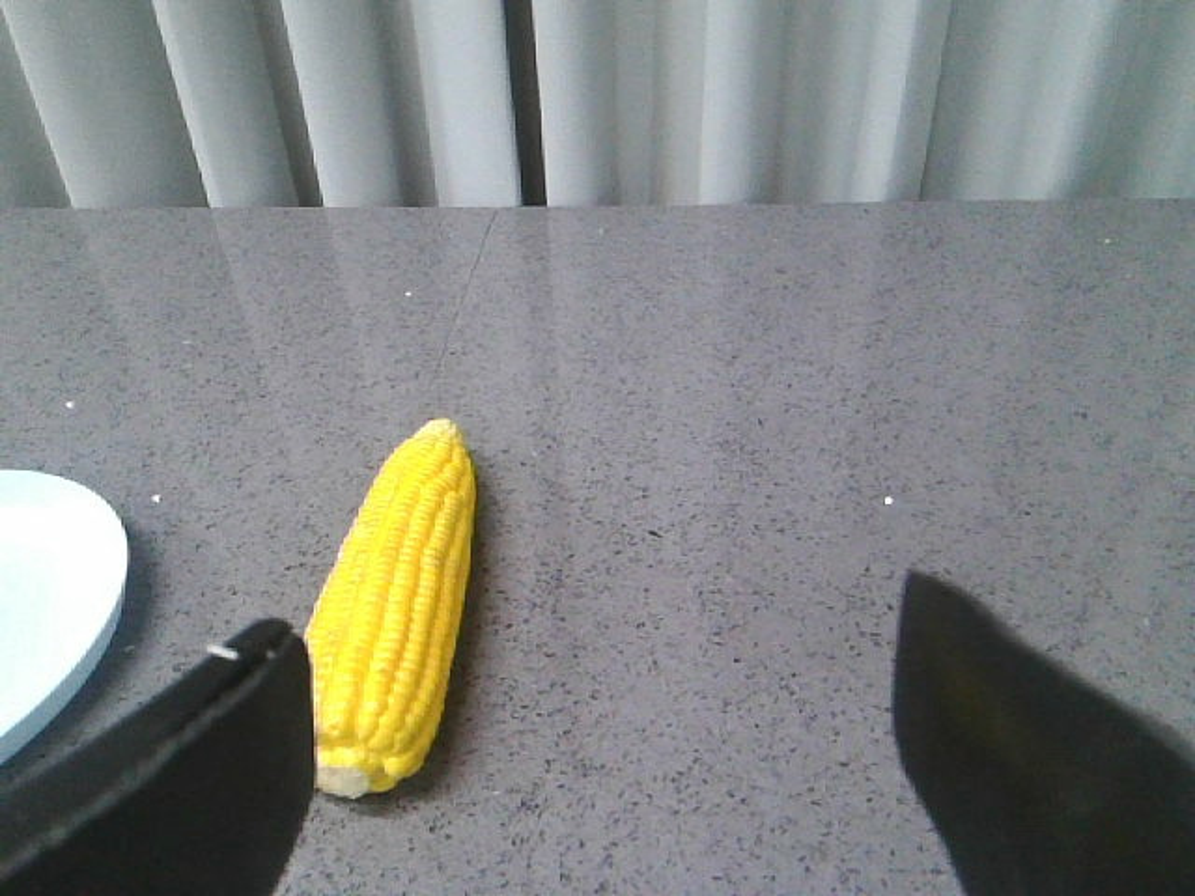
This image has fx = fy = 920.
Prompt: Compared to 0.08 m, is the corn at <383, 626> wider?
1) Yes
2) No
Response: 2

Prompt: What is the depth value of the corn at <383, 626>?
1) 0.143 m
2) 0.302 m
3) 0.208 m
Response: 2

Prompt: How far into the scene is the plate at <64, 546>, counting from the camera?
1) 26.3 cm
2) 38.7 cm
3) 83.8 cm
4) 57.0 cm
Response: 2

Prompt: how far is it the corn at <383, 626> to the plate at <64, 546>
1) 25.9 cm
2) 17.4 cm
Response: 2

